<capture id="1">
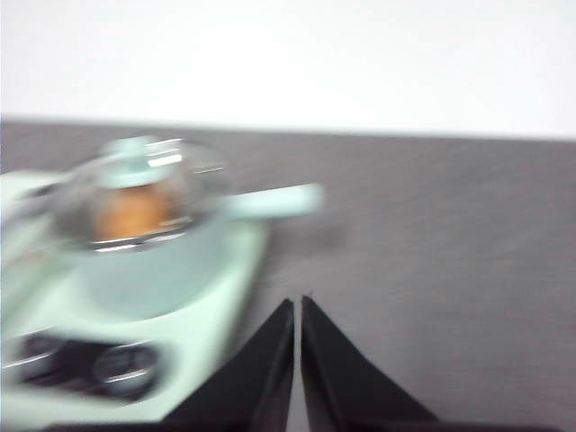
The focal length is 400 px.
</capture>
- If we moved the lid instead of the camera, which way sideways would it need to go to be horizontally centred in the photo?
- right
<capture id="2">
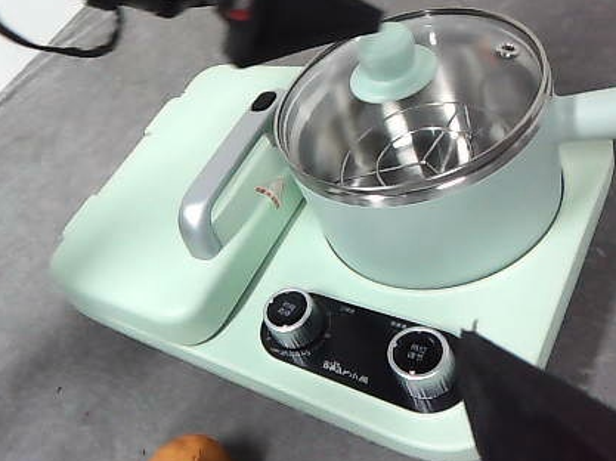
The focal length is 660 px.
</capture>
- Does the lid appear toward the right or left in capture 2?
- right
